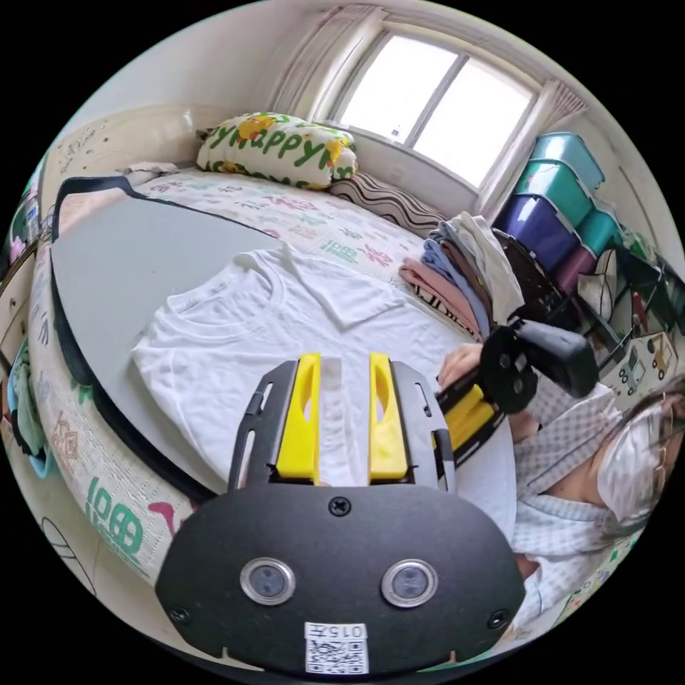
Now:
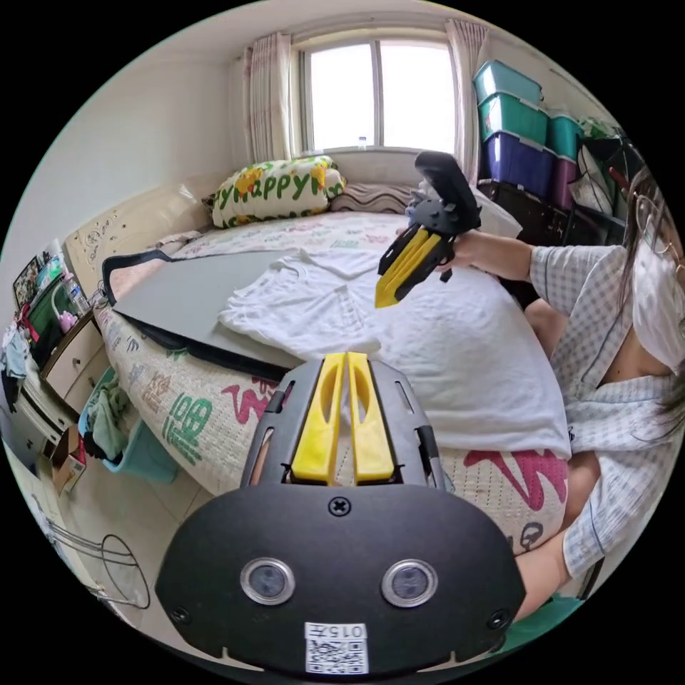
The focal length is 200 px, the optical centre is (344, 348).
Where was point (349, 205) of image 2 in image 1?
[351, 195]
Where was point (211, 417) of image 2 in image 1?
[147, 544]
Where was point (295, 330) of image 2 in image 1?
hidden
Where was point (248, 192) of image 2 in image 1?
[249, 139]
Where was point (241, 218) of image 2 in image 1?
[228, 165]
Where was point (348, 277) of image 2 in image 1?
[341, 325]
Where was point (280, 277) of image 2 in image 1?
[243, 287]
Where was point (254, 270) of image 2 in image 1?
[212, 257]
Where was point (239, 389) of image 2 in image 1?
[175, 515]
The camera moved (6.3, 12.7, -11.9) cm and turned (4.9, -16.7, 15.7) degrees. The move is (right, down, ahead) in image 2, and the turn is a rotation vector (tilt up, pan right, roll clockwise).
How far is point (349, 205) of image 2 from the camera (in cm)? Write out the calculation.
Same point in image 1: (351, 195)
Lens distortion: too large to triangulate
Estimated depth: about 117.1 cm
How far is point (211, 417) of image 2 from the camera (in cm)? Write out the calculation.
Same point in image 1: (147, 544)
Lens distortion: too large to triangulate
Estimated depth: about 20.0 cm
